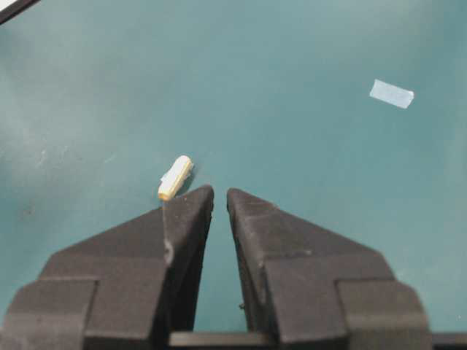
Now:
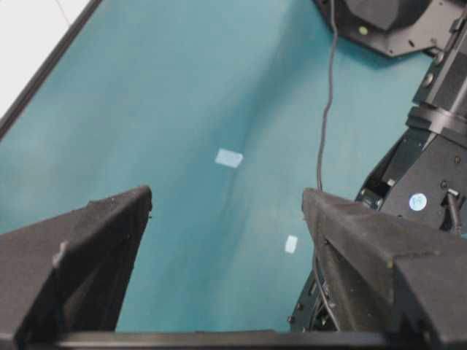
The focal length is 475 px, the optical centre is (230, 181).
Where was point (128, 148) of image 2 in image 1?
[223, 58]
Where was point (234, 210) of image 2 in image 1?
[410, 172]
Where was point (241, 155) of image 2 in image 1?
[411, 93]
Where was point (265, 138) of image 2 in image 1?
[447, 76]
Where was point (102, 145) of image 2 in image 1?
[182, 49]
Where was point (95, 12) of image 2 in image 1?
out of view
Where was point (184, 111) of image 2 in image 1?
[315, 24]
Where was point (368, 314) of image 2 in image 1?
on the gripper
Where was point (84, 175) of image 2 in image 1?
[147, 85]
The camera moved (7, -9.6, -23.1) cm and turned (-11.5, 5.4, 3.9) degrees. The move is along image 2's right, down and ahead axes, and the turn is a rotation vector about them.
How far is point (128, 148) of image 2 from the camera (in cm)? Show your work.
In image 1: (223, 58)
Lens distortion: small
Corrected for the turn = (223, 58) rotated by (11.5, -5.4, -3.9) degrees = (163, -50)
Disparity in y = -50 - 148 = -198 px
Pixels from centre = -50 - 181 = -231 px
Depth = (focal length × move down - pixels from centre × move ahead) / disparity = (475 × (-9.6) - (-231) × (-23.1)) / (-198) = (-4560 - 5336.1) / (-198) = -9896.1 / (-198) = 50.0 cm
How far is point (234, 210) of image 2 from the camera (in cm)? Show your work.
In image 1: (410, 172)
Lens distortion: small
Corrected for the turn = (410, 172) rotated by (11.5, -5.4, -3.9) degrees = (360, 66)
Disparity in y = 66 - 210 = -144 px
Pixels from centre = 66 - 181 = -115 px
Depth = (focal length × move down - pixels from centre × move ahead) / disparity = (475 × (-9.6) - (-115) × (-23.1)) / (-144) = (-4560 - 2656.5) / (-144) = -7216.5 / (-144) = 50.1 cm
